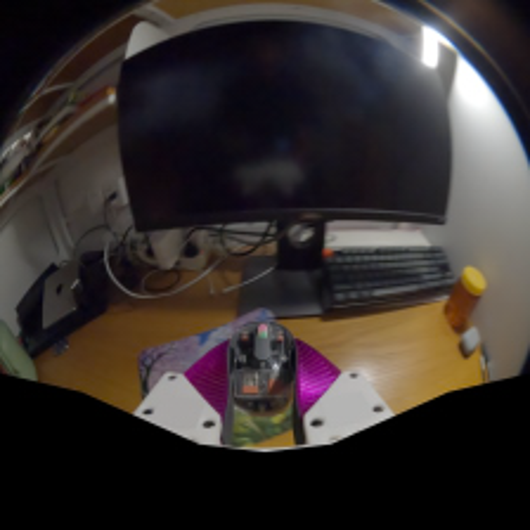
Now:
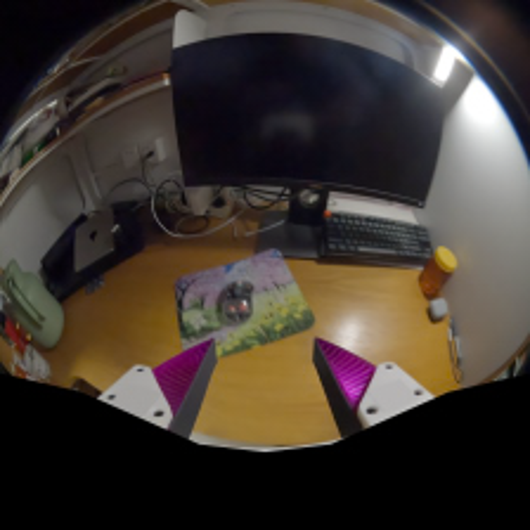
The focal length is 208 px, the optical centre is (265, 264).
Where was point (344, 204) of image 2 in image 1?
[345, 237]
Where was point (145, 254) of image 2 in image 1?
[109, 316]
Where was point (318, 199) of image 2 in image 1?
[312, 235]
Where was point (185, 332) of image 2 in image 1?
hidden
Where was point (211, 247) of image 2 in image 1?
[182, 309]
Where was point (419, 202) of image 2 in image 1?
[439, 217]
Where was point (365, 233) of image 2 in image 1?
[378, 270]
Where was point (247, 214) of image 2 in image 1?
[225, 263]
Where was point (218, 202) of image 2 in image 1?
[190, 250]
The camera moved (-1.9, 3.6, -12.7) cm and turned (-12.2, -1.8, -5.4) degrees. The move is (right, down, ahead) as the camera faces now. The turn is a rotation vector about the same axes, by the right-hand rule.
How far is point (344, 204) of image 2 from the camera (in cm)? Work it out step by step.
Same point in image 1: (345, 237)
Lens distortion: too large to triangulate
Estimated depth ≈ 58.2 cm
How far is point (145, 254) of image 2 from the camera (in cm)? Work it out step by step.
Same point in image 1: (109, 316)
Lens distortion: too large to triangulate
Estimated depth ≈ 52.4 cm
